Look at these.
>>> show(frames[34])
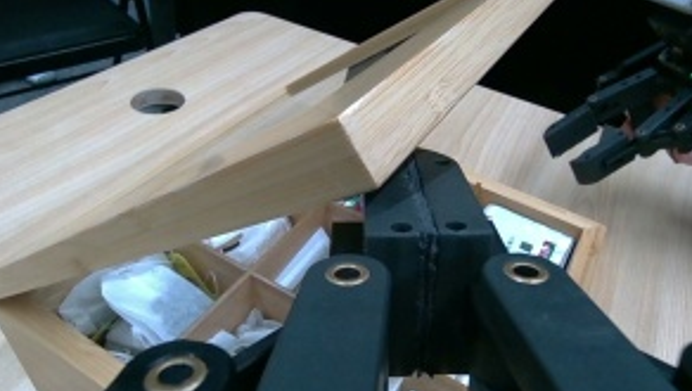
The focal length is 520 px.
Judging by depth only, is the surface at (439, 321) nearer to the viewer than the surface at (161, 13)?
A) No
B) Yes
B) Yes
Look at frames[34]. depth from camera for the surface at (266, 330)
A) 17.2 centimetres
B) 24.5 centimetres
B) 24.5 centimetres
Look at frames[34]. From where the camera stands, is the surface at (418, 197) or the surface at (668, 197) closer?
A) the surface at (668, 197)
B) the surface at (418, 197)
B) the surface at (418, 197)
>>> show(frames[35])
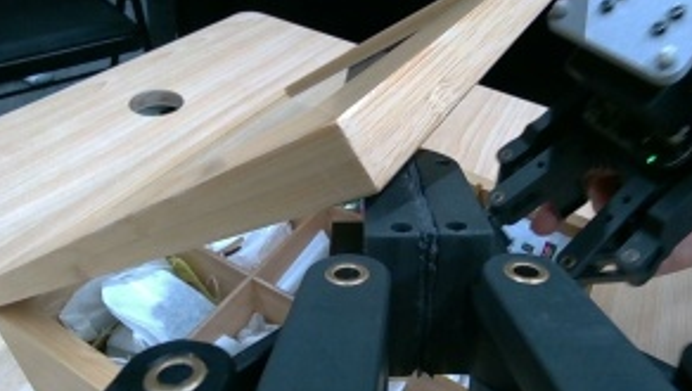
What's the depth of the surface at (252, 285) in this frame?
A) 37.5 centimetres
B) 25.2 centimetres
B) 25.2 centimetres
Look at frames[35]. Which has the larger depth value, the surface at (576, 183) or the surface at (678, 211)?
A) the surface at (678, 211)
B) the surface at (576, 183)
B) the surface at (576, 183)
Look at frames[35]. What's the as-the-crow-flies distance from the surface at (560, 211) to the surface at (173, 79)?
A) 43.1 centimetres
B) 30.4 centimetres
A) 43.1 centimetres
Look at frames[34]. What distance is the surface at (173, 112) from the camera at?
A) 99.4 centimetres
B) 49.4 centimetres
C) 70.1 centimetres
B) 49.4 centimetres
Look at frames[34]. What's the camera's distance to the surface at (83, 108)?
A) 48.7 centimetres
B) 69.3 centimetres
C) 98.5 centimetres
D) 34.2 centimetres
A) 48.7 centimetres
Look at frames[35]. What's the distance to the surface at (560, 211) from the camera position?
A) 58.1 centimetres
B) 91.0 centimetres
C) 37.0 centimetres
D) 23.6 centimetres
D) 23.6 centimetres
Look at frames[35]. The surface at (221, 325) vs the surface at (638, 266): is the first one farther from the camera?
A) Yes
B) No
A) Yes
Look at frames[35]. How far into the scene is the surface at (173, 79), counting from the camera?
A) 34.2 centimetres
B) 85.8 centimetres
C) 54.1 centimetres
C) 54.1 centimetres
